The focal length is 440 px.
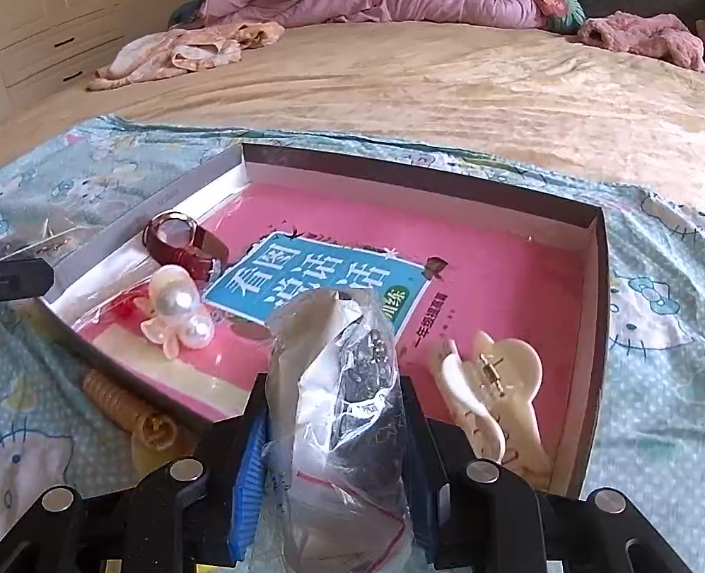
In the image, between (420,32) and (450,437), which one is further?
(420,32)

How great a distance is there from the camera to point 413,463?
8.8 cm

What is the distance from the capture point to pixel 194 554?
6.0 cm

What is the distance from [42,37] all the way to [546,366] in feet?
8.140

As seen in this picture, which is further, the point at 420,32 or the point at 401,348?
the point at 420,32

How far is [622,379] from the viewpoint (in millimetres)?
193

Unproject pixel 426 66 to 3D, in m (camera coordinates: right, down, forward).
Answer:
(0.139, -0.400, 0.713)

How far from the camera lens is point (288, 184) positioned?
0.360 meters

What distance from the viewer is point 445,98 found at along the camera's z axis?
1.785ft

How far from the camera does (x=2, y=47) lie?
1.329 m

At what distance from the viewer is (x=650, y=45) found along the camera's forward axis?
3.032 feet

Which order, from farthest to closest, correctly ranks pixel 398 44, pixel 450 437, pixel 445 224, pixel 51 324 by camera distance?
pixel 398 44 > pixel 445 224 > pixel 51 324 > pixel 450 437

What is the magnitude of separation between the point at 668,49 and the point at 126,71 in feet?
5.026

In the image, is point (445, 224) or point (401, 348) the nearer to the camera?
point (401, 348)

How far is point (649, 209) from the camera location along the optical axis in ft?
1.022

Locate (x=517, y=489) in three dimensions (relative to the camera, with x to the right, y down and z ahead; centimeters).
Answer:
(3.1, 3.7, 6.9)

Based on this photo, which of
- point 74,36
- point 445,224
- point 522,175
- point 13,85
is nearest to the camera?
point 445,224

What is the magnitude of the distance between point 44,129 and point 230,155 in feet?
2.157

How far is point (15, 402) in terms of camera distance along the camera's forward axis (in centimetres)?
20.2

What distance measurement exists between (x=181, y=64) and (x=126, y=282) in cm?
86.9

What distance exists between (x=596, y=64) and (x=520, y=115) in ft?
1.722

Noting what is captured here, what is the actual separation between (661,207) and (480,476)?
1.157 feet

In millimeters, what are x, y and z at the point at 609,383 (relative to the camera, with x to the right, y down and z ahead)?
(134, 51, 193)
